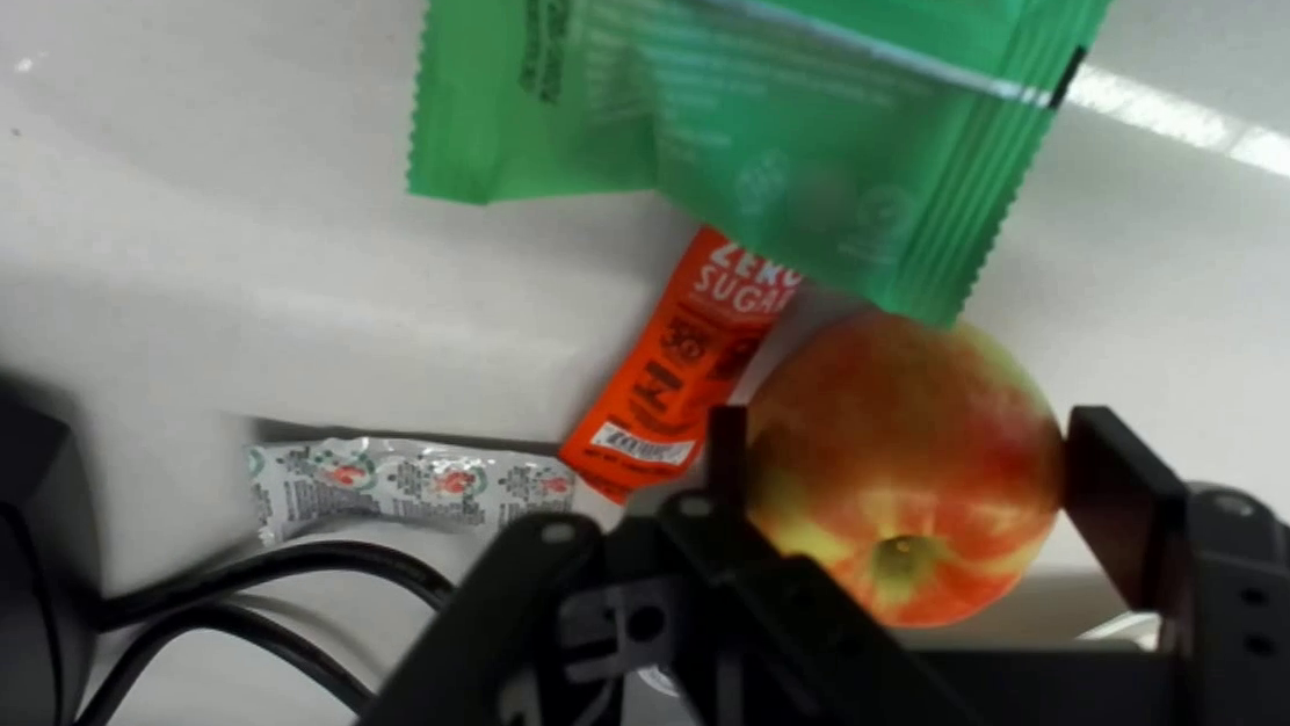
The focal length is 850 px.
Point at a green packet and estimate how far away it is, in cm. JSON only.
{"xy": [743, 100], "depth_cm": 12.3}
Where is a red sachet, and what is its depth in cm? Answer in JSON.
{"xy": [679, 367], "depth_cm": 18.0}
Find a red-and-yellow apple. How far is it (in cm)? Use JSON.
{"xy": [905, 412], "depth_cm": 14.9}
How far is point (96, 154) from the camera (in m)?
0.15
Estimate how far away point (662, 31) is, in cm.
11.3
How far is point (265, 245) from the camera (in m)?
0.16
